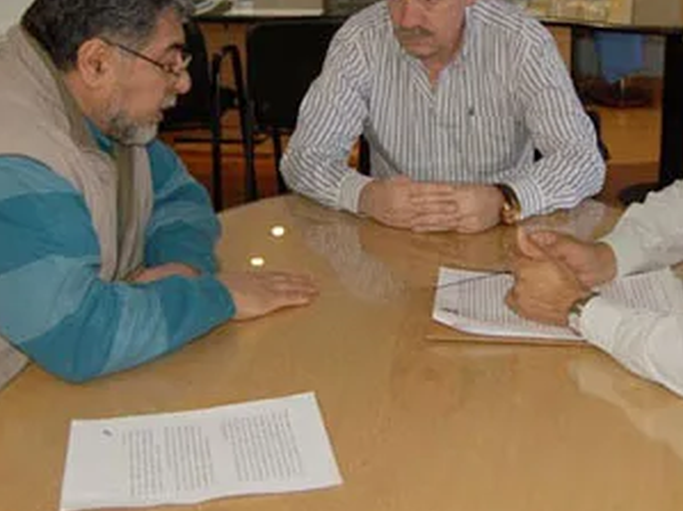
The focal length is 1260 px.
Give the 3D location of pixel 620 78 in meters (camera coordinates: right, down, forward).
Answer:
(1.48, -0.94, 6.59)

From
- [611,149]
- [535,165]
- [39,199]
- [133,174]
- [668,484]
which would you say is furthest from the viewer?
[611,149]

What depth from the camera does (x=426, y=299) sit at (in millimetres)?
1920

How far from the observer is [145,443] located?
1.50 m

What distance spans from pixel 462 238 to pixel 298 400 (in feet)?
2.29

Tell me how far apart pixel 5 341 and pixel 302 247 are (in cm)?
59

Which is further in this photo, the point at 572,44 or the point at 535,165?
the point at 572,44

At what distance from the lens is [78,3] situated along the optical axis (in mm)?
1716

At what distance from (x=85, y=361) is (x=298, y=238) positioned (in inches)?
26.0

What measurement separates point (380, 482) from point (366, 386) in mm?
245

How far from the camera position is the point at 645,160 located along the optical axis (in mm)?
5533

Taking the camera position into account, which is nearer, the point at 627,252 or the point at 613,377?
the point at 613,377

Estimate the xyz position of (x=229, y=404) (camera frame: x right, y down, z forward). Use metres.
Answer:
(-0.14, 0.19, 1.60)

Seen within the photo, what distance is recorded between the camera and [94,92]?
1780 mm

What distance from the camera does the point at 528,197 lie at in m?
2.31

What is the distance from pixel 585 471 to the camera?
1422 millimetres

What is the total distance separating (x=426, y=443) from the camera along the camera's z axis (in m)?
1.49

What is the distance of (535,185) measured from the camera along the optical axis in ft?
7.63

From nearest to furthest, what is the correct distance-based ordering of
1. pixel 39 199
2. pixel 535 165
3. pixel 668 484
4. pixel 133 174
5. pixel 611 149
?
pixel 668 484, pixel 39 199, pixel 133 174, pixel 535 165, pixel 611 149

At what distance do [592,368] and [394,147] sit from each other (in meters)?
1.10

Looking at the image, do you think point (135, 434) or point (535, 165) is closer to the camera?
point (135, 434)

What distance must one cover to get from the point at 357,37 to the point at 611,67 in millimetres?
4112

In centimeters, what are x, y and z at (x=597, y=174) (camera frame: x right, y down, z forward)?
(50, -16, 242)
